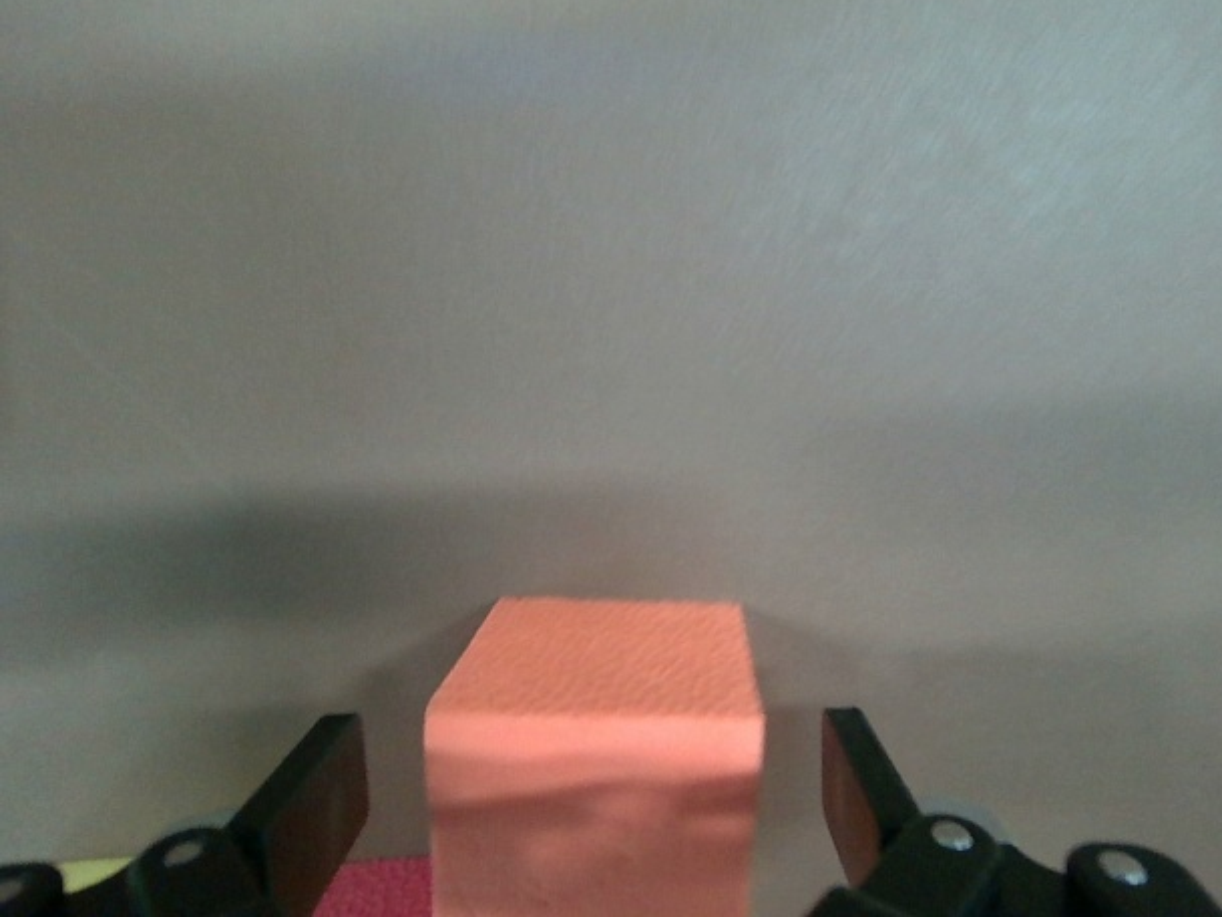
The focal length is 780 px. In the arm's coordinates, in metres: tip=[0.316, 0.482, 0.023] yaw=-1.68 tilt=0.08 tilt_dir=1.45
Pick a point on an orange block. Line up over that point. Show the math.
Orange block: pixel (597, 767)
Where the gripper would land: (596, 720)
Error right in the image ≈ 0.004 m
Error up in the image ≈ 0.007 m (measured parallel to the ground, though from here the point appears below the landing spot)
Image right, in the arm's axes = (cos(yaw), sin(yaw)) = (cos(-1.68), sin(-1.68)) = (-0.109, -0.994)
Image up, in the arm's axes = (-sin(yaw), cos(yaw)) = (0.994, -0.109)
Move = error right · image right + error up · image up = 0.004 · (-0.109, -0.994) + 0.007 · (0.994, -0.109) = (0.007, -0.005) m
Goal = tip + move = (0.316, 0.482) + (0.007, -0.005) = (0.323, 0.477) m
Length of the move = √(0.007² + (-0.005)²) = 0.009 m
Already lined up (within 0.02 m)? 0.009 < 0.02, so yes
